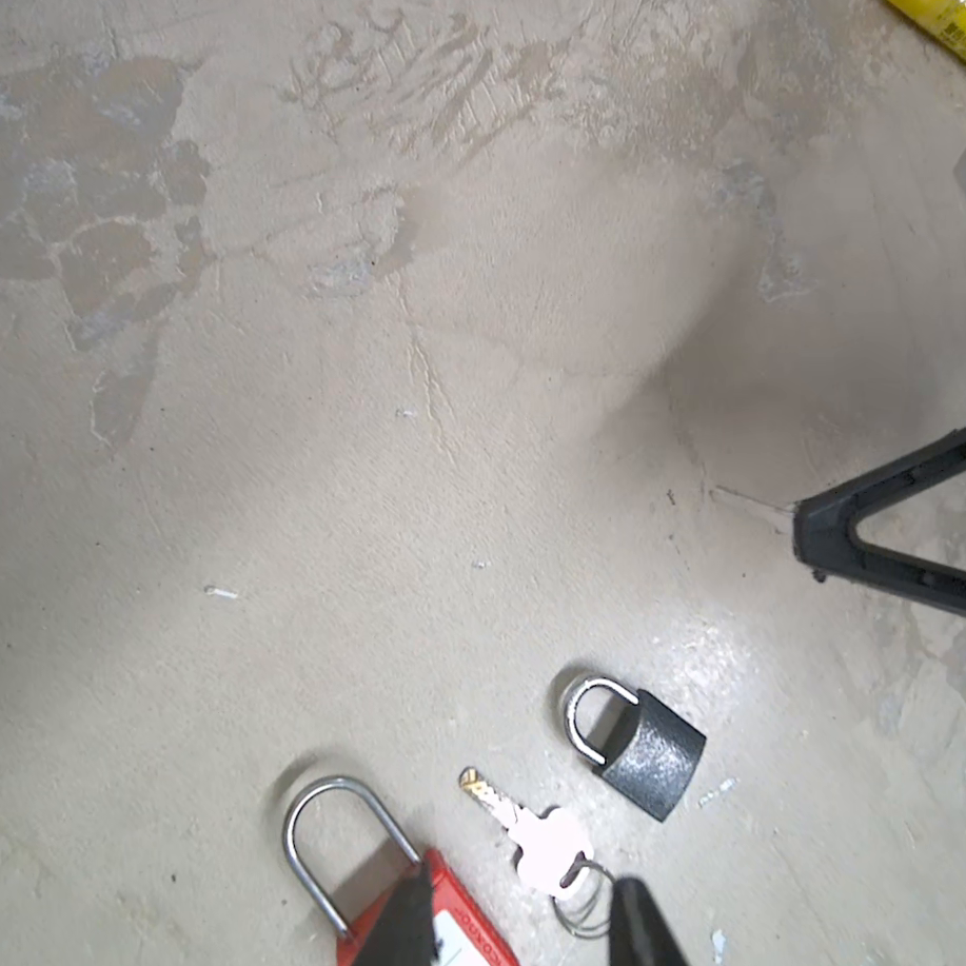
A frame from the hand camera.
> Of the two sideways gaps around the dark padlock, is the gap to the left border the larger one?
Yes
> To set a cup down right next to the dark padlock, which side of the image should it go on, left or right?
Right
